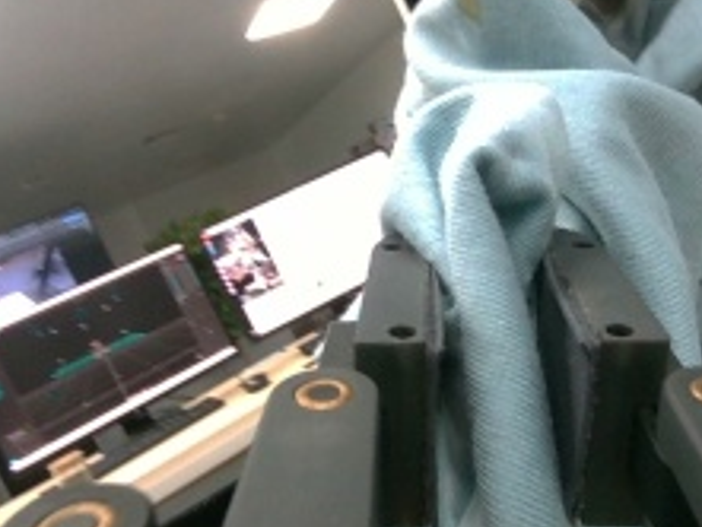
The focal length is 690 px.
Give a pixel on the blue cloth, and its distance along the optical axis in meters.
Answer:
[503, 379], 0.084 meters

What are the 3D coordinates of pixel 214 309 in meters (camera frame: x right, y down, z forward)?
(-0.383, 0.130, 2.034)

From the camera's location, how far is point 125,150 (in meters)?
5.36

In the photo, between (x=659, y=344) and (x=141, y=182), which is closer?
(x=659, y=344)

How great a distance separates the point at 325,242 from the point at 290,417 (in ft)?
6.69

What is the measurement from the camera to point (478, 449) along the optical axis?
84mm

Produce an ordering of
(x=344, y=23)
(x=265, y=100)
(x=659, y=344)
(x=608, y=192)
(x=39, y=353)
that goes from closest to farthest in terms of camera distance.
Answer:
(x=659, y=344) < (x=608, y=192) < (x=39, y=353) < (x=344, y=23) < (x=265, y=100)

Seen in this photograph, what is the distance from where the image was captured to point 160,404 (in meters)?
1.96

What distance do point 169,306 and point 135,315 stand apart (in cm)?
9.4

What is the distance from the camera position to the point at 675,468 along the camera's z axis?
65 mm

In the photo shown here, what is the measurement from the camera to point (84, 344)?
6.175 feet

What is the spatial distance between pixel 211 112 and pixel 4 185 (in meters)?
1.51

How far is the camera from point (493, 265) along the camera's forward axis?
0.09 meters

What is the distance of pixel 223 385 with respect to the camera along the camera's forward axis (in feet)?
6.47

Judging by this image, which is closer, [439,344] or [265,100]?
[439,344]

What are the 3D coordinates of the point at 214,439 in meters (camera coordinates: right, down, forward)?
(-0.287, 0.377, 1.534)

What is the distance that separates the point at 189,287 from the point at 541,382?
199.1 cm

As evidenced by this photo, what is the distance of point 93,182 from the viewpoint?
18.345 feet
